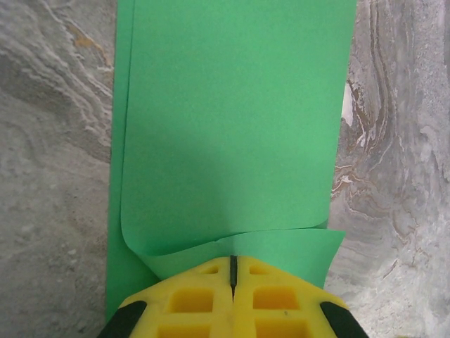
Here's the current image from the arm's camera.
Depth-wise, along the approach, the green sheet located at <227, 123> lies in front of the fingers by 1.3cm.
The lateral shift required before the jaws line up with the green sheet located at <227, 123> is 0.2cm left.
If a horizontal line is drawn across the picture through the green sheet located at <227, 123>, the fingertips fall below it.
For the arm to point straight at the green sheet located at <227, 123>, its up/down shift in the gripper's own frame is 4.8cm up.
